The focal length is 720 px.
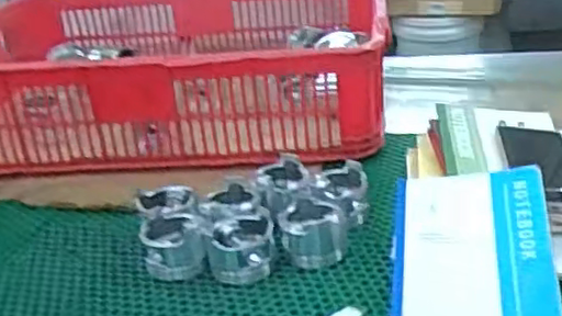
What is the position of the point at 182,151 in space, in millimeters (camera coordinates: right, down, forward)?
(-118, -7, 886)

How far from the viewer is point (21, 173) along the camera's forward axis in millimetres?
914

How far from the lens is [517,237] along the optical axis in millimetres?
622

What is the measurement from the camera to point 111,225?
79.7 cm

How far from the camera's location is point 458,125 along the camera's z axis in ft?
2.687

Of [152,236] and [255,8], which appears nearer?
[152,236]

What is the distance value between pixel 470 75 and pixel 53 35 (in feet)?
2.187

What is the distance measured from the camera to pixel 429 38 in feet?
7.368

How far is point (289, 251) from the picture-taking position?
0.690 metres

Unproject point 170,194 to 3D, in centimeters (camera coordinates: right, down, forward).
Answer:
(-11.6, 3.9, 77.2)

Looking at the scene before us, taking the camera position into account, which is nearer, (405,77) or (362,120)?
(362,120)

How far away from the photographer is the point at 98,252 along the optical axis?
75.5 cm

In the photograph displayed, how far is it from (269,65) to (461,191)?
272 mm

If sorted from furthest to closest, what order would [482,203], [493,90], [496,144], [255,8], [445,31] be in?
[445,31] > [255,8] > [493,90] > [496,144] > [482,203]

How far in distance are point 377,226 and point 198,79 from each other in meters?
0.275

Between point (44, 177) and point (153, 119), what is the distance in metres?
0.165

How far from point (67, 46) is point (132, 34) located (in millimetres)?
107

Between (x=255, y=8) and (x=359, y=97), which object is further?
(x=255, y=8)

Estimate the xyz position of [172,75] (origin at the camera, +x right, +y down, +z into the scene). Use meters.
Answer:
(-0.122, -0.094, 0.831)

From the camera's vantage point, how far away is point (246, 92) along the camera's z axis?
852 millimetres

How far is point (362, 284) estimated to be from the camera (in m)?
0.650

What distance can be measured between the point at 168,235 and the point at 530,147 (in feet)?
1.271

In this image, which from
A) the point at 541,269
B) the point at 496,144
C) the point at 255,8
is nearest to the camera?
the point at 541,269
